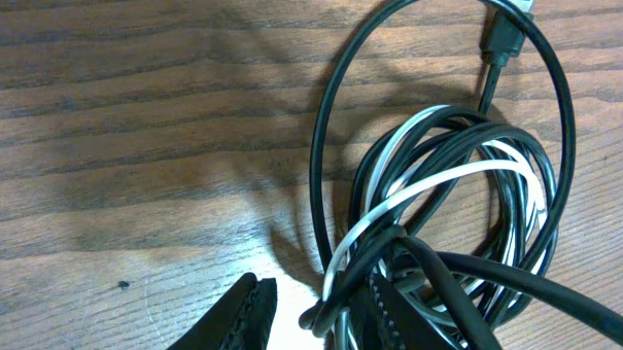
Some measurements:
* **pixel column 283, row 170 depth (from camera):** 0.134 m.
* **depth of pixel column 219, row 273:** 0.133 m.
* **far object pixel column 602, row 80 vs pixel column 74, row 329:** Pixel column 602, row 80.
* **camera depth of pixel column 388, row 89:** 0.142 m.
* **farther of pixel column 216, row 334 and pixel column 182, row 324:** Pixel column 182, row 324.
